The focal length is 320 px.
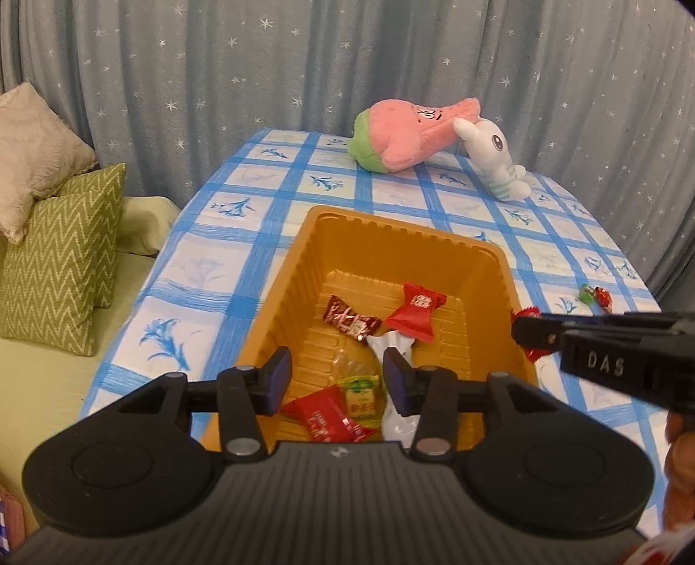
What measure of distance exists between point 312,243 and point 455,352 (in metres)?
0.175

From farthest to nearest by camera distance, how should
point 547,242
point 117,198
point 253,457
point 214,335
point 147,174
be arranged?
point 147,174
point 117,198
point 547,242
point 214,335
point 253,457

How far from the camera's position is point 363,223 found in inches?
13.04

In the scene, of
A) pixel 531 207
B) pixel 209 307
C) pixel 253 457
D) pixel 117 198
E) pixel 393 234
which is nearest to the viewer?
pixel 253 457

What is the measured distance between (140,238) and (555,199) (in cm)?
109.2

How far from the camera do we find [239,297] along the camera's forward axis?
0.316 meters

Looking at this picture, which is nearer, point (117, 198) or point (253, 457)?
point (253, 457)

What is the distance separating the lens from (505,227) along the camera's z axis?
0.483m

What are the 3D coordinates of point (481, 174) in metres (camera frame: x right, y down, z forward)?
(0.320, -0.223, 0.647)

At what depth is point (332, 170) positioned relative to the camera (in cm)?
55.5

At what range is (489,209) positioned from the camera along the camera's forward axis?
1.714 feet

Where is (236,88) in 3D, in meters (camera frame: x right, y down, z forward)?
(-0.252, -0.462, 0.682)

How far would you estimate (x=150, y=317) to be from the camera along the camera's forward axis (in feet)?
0.911

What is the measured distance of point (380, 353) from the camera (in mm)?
266

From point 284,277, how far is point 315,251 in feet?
0.225

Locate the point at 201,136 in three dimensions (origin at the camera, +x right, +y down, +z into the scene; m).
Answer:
(-0.373, -0.376, 0.770)

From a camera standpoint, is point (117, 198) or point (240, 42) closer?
point (240, 42)

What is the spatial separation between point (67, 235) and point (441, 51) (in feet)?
3.025

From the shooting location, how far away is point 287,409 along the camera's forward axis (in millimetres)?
224

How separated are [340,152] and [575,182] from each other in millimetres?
744

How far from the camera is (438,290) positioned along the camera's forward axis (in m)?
0.352

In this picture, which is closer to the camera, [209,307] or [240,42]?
[209,307]

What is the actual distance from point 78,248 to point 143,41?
569 mm
